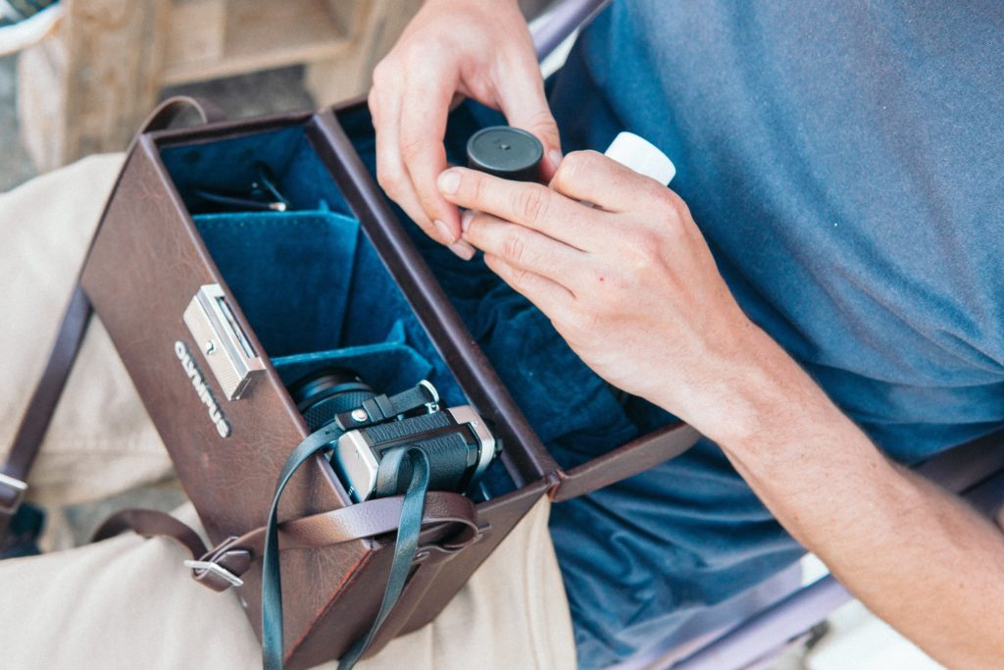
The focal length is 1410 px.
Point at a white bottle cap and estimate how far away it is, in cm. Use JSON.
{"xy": [641, 157], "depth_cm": 68.6}
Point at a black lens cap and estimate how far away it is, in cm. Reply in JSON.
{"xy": [505, 153], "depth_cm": 67.6}
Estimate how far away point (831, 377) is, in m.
0.761
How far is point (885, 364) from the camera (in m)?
0.716
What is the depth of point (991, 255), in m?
0.663
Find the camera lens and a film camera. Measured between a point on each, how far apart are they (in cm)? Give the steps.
Camera lens: pixel (328, 394), depth ≈ 68.5 cm
Film camera: pixel (391, 434), depth ≈ 62.7 cm
Difference across the image ≈ 3.8 cm
Depth difference = 68.5 − 62.7 = 5.8 cm
Straight-line distance = √(difference across the image² + depth difference²) = √(3.8² + 5.8²) = 6.9 cm
